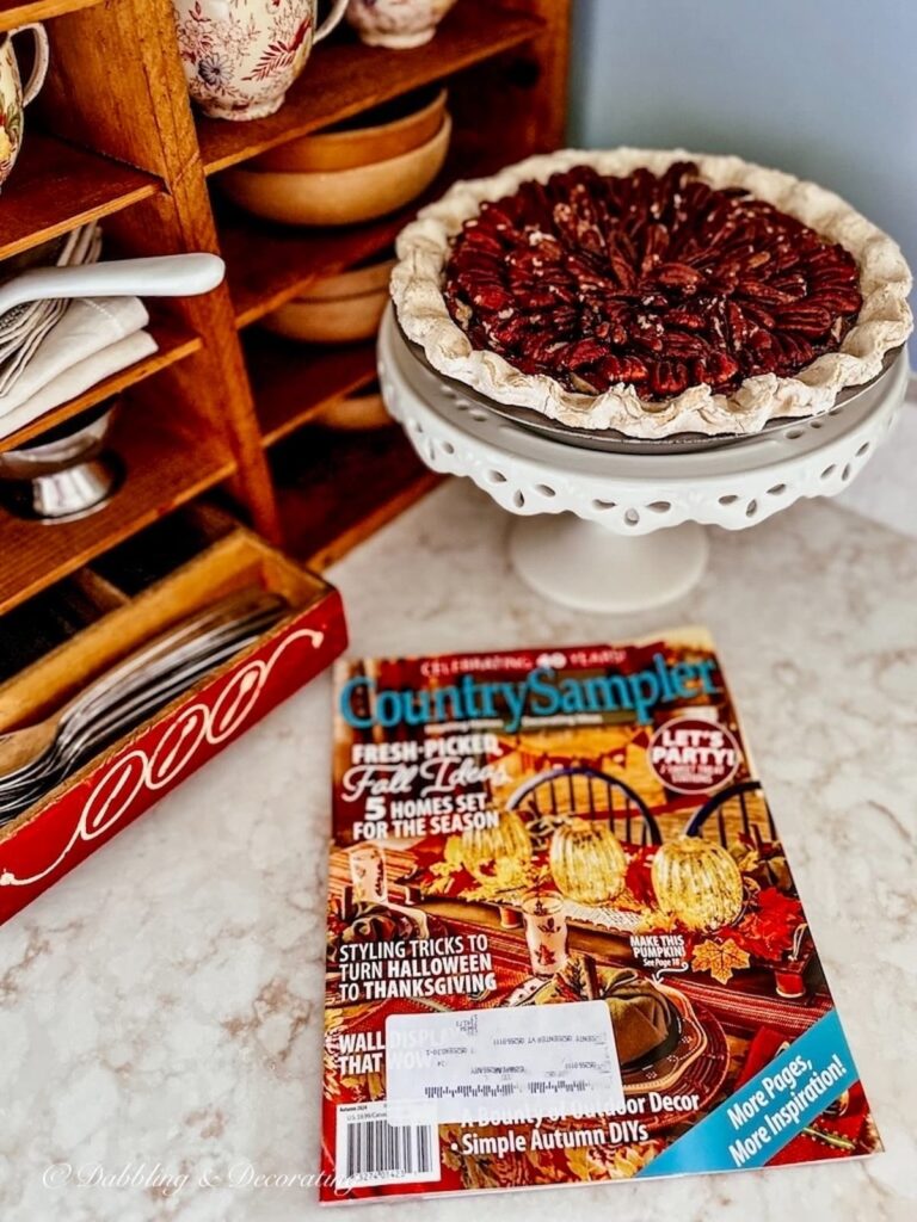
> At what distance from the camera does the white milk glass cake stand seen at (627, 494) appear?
81.7 centimeters
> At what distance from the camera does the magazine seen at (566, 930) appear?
80.7 centimeters
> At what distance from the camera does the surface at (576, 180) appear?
92.3 centimeters
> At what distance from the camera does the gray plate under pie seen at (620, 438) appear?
79.1 centimeters
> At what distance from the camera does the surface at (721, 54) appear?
94.4 centimeters
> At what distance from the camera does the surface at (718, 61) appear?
94.9 centimeters
